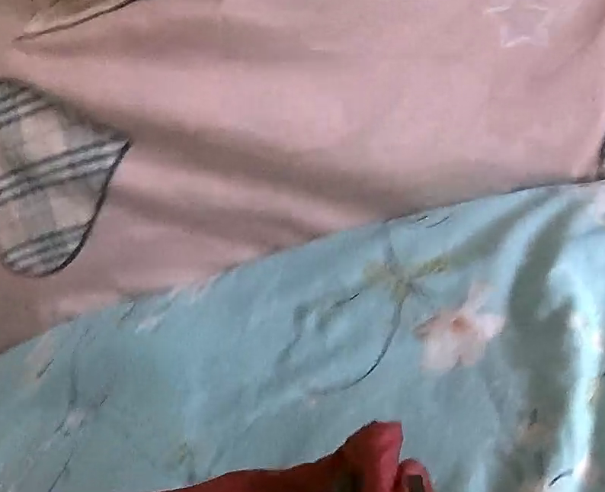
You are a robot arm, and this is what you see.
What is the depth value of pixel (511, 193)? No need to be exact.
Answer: The z-distance from the camera to pixel (511, 193) is 38 centimeters.
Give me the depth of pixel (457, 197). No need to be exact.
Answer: Pixel (457, 197) sits 38 centimeters from the camera.
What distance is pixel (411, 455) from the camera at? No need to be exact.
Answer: Pixel (411, 455) lies at roughly 26 centimeters from the camera.
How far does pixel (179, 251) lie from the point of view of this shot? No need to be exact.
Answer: From where the picture was taken, pixel (179, 251) is about 44 centimeters away.
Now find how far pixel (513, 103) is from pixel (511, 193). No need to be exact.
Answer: The real-world distance between pixel (511, 193) and pixel (513, 103) is approximately 8 centimeters.
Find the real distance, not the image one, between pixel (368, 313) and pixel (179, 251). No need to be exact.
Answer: Straight-line distance, pixel (368, 313) to pixel (179, 251): 20 centimeters.
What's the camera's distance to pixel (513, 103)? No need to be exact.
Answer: The z-distance from the camera to pixel (513, 103) is 35 centimeters.
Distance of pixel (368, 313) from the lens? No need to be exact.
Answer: The image puts pixel (368, 313) at a depth of 34 centimeters.
